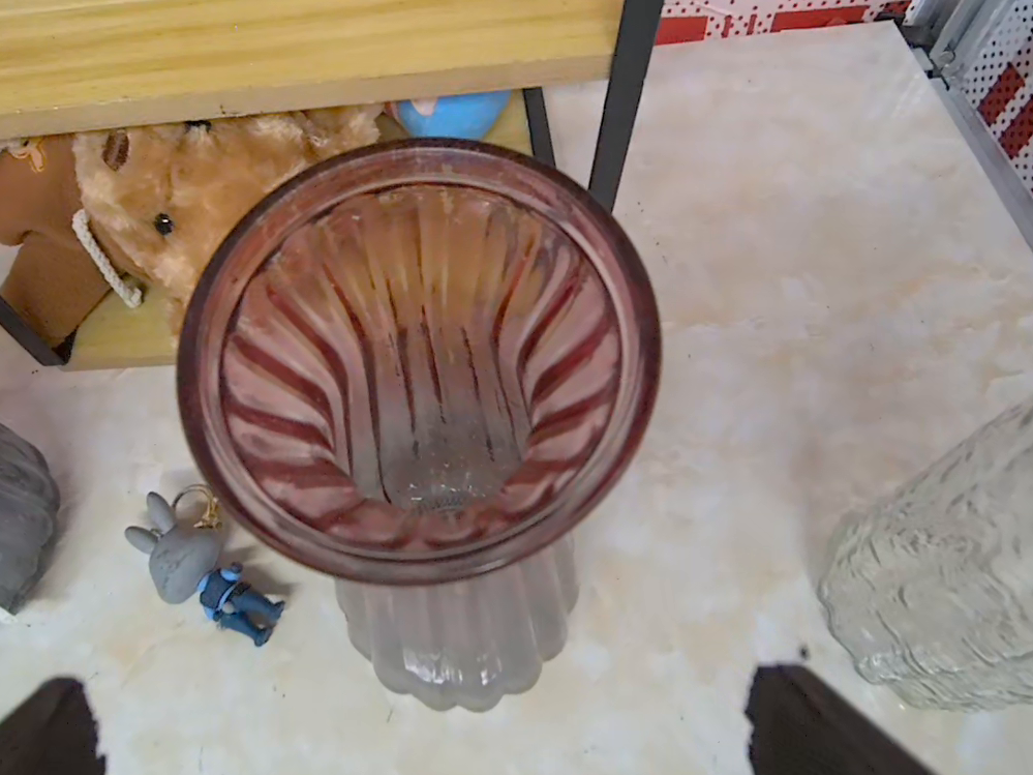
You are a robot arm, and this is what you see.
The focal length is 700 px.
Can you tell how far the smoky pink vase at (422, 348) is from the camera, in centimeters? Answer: 19.5 centimeters, roughly.
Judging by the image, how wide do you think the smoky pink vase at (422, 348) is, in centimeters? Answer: 9.0 centimeters or so.
